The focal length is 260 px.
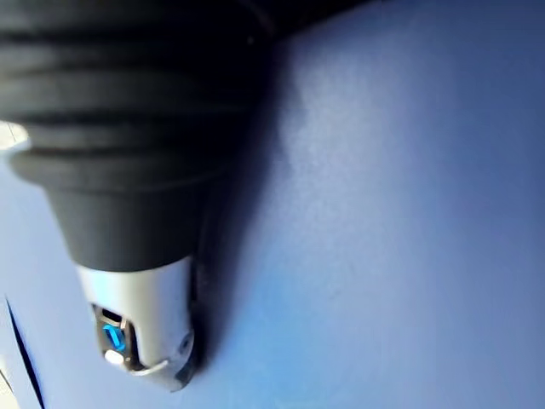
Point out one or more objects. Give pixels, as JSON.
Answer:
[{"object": "blue cover", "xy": [409, 213]}]

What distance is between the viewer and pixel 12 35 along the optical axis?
0.10 metres

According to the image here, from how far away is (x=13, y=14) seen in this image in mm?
106

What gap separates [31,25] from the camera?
103 millimetres
